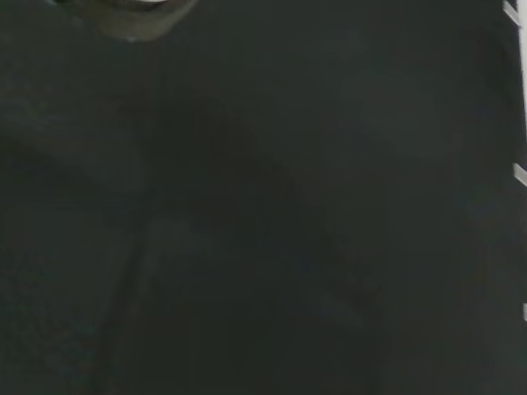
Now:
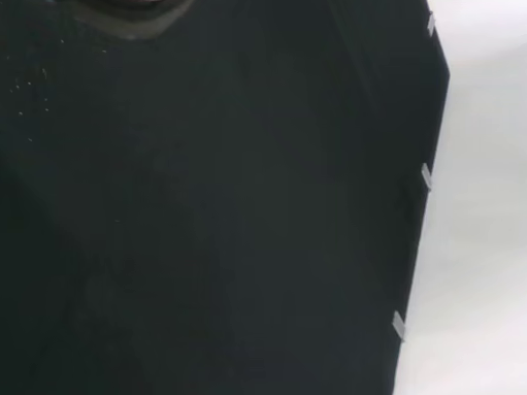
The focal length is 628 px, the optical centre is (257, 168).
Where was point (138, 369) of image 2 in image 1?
[232, 295]
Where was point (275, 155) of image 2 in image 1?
[317, 44]
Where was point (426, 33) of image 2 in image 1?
out of view
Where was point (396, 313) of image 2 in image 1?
[515, 165]
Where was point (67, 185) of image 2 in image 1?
[92, 140]
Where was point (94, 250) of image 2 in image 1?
[144, 195]
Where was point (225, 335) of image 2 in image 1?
[318, 239]
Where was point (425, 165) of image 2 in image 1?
[506, 3]
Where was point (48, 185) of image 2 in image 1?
[72, 146]
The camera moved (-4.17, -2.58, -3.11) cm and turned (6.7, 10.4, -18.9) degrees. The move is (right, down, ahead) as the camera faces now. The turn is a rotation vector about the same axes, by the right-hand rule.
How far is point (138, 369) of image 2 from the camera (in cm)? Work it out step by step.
Same point in image 1: (232, 295)
Lens distortion: small
Without the rotation = (232, 295) rotated by (-6.7, -10.4, 18.9) degrees = (60, 342)
Parallax in x = 60 − 138 = -78 px
Pixels from centre = 60 − 257 = -197 px
Depth = (focal length × move right − pixels from centre × move ahead) ÷ parallax = (628 × (-4.17) − (-197) × (-3.11)) ÷ (-78) = (-2618.76 − 612.67) ÷ (-78) = -3231.43 ÷ (-78) = 41.4 cm
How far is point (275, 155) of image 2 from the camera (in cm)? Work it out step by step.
Same point in image 1: (317, 44)
Lens distortion: small
Without the rotation = (317, 44) rotated by (-6.7, -10.4, 18.9) degrees = (229, 125)
Parallax in x = 229 − 275 = -46 px
Pixels from centre = 229 − 257 = -28 px
Depth = (focal length × move right − pixels from centre × move ahead) ÷ parallax = (628 × (-4.17) − (-28) × (-3.11)) ÷ (-46) = (-2618.76 − 87.08) ÷ (-46) = -2705.84 ÷ (-46) = 58.8 cm
